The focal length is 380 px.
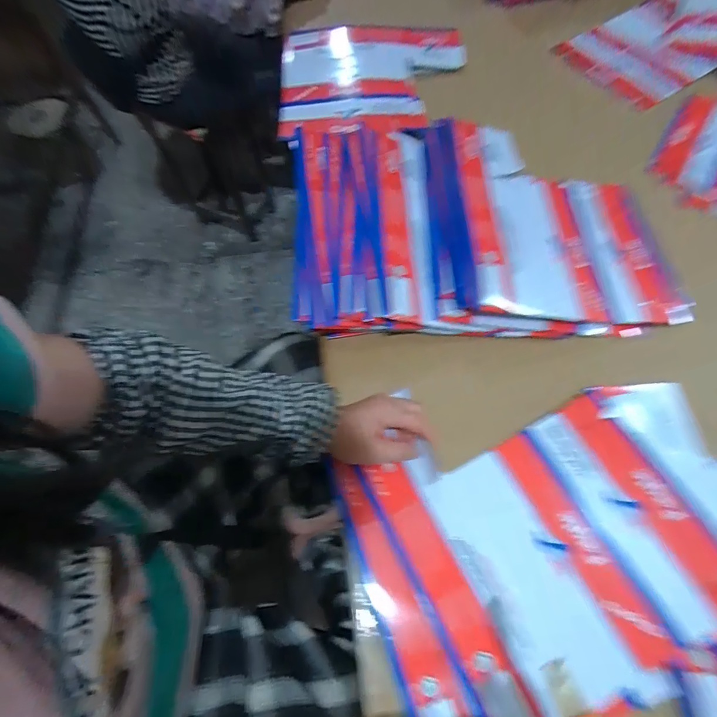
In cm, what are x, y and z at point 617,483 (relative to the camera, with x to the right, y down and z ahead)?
(27.8, 13.4, 40.7)

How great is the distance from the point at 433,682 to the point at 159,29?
4.067 feet

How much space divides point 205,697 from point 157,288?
1426 millimetres

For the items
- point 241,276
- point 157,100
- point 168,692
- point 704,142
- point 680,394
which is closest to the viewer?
point 168,692

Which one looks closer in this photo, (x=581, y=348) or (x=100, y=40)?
(x=581, y=348)

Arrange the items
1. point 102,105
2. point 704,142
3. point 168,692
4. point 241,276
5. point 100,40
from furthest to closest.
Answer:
point 102,105
point 241,276
point 100,40
point 704,142
point 168,692

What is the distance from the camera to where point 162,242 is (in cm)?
157.7

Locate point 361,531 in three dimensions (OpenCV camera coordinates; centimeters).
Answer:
(0.4, 18.8, 41.2)

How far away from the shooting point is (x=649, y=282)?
52.0cm

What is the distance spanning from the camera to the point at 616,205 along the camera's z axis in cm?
58.8

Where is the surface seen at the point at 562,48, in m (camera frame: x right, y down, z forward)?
(0.412, -0.625, 0.765)

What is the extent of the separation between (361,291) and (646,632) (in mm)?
456

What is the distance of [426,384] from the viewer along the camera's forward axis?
0.50 m

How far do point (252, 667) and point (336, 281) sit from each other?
0.45m

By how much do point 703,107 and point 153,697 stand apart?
113.9 cm

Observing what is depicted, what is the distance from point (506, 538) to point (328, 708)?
25.3 centimetres

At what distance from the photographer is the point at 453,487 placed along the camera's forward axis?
42.3 centimetres

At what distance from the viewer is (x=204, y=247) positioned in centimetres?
152.0

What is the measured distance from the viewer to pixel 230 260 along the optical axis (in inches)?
59.15

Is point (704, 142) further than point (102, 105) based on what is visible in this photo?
No

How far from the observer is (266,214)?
5.273ft

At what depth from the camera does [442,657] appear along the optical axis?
0.36m
